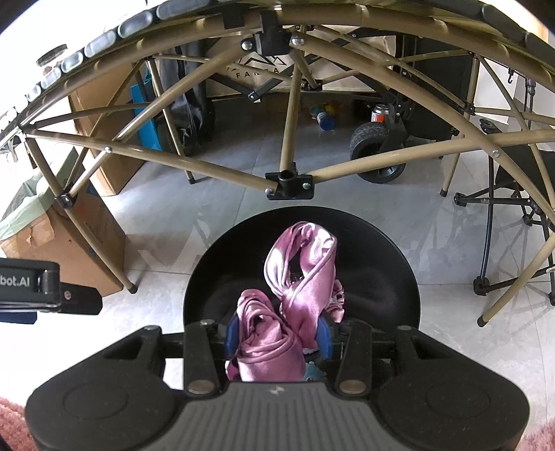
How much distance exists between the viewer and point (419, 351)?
7.5 centimetres

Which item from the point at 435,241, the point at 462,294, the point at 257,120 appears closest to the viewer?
the point at 462,294

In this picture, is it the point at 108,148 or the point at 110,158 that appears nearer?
the point at 108,148

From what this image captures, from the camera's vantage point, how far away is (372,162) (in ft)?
0.738

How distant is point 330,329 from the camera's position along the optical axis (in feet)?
0.335

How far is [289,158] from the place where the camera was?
273 millimetres

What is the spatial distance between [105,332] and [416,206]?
35.21 inches

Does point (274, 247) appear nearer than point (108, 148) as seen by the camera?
Yes

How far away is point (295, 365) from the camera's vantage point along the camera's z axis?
114 mm

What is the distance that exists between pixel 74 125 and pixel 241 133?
69.2cm

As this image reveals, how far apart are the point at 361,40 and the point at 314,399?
0.714m

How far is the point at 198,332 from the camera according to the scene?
8.6 centimetres

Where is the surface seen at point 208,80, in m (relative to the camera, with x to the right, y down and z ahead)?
(-0.210, -0.506, 0.625)

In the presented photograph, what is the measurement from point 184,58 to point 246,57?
0.609 ft

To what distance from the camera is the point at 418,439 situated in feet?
0.113

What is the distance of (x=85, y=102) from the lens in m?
0.564

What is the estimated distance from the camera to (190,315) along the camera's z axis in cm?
22.5

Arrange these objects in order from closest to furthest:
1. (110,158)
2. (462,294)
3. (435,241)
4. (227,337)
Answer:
(227,337), (462,294), (435,241), (110,158)

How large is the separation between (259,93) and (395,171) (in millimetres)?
449

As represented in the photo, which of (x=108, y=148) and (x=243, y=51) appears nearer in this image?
(x=243, y=51)

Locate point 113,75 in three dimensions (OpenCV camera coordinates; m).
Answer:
(-0.600, -0.636, 0.626)

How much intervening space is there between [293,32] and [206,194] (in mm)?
685

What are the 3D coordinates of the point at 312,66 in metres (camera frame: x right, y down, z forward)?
(0.087, -0.481, 0.548)
